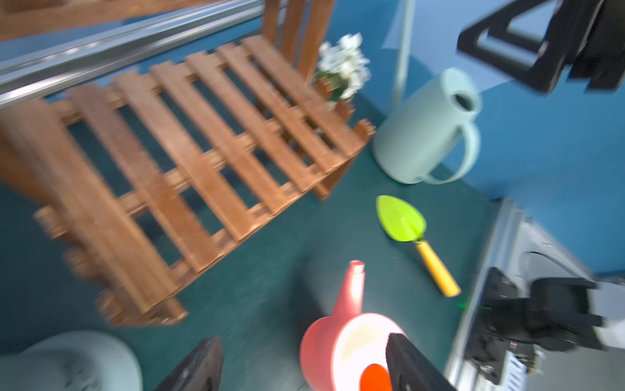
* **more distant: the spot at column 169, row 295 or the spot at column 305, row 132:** the spot at column 305, row 132
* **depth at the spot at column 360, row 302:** 10.9 in
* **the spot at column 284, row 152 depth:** 9.8 in
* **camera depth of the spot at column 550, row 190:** 20.8 in
